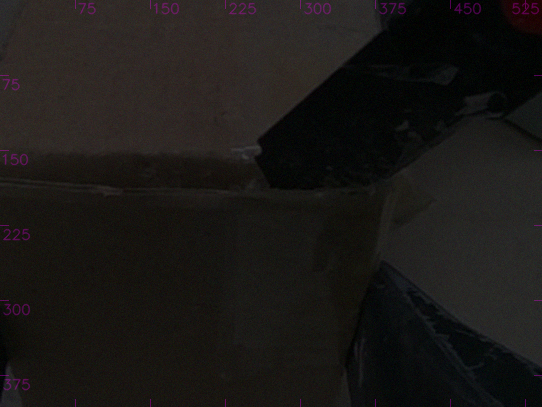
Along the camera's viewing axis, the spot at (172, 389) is 14.2 cm out.
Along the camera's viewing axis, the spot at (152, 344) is 13.1 cm out.
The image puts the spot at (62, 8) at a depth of 12.5 cm.
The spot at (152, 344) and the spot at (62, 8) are 5.8 cm apart.
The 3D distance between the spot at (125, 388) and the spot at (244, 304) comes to 3.4 cm.
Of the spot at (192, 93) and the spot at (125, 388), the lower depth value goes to the spot at (192, 93).
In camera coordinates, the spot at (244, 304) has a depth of 12.3 cm.
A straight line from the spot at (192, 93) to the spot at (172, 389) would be 5.8 cm long.
